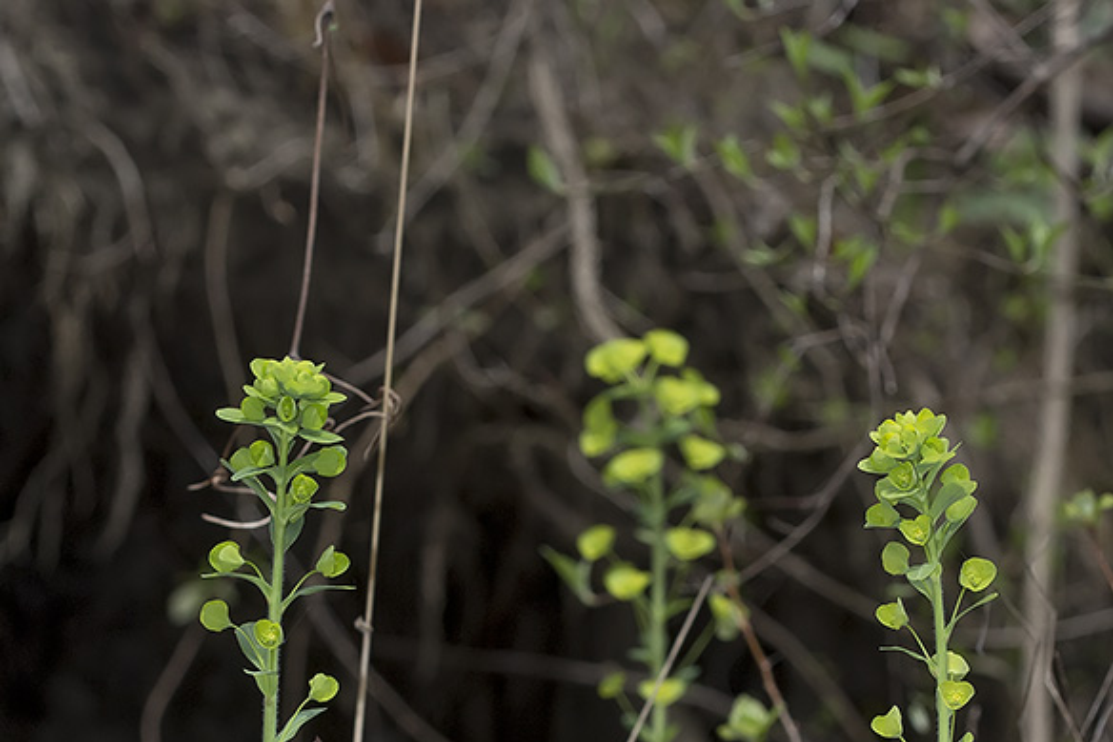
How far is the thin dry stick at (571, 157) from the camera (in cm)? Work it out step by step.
Edge pixels: (534, 16), (604, 340)
Actual size ≈ 22.6 cm
Size in pixels = √((604 − 534)² + (340 − 16)²) = 331 px
Focal length ≈ 9110 px
Distance = focal length × actual size / size in pixels = 9110 × 22.6 / 331 = 622.0 cm
